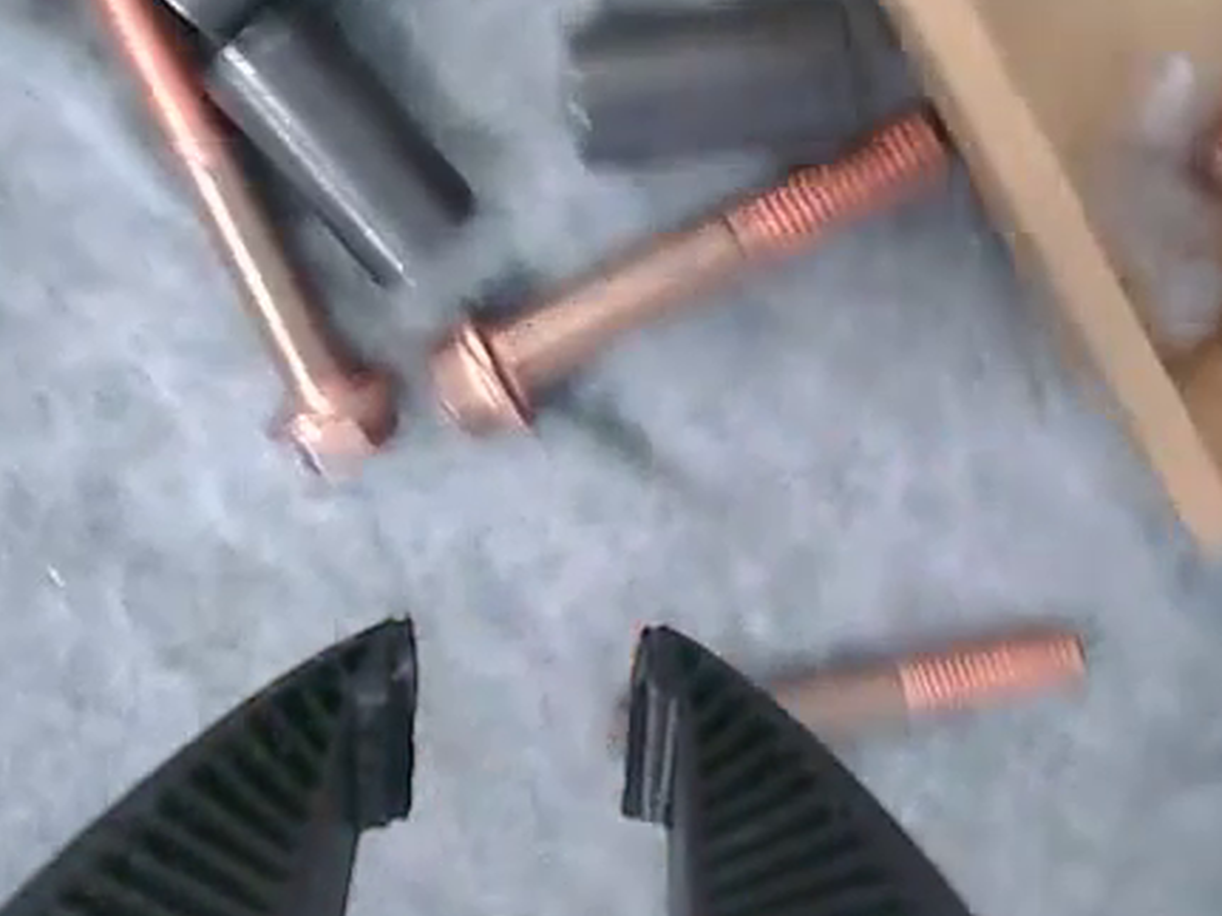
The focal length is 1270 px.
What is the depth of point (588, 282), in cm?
18.3
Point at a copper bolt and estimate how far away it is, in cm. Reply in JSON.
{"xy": [494, 367], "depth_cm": 18.1}
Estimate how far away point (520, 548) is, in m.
0.195
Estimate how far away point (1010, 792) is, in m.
0.208
